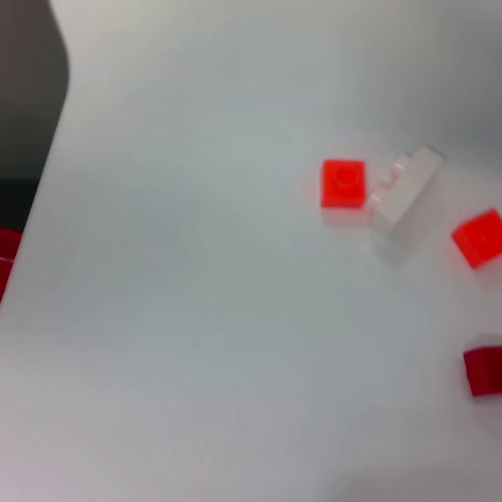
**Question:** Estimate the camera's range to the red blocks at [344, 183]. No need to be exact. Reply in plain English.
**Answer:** The depth of the red blocks at [344, 183] is 9 inches.

